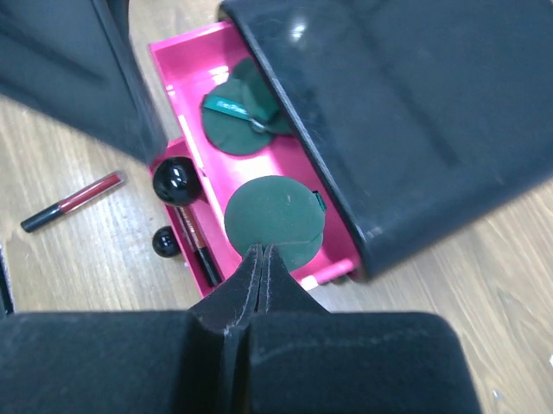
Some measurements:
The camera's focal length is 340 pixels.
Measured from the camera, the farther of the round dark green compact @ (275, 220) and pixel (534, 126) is pixel (534, 126).
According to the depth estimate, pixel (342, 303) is 34.0 cm from the camera.
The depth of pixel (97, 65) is 13.1 cm.
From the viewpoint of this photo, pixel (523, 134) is 18.8 cm away.
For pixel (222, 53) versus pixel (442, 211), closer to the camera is pixel (442, 211).
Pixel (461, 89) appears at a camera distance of 19.2 cm.
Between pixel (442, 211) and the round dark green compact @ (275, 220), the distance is 9.4 cm.
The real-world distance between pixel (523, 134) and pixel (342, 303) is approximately 21.7 cm.
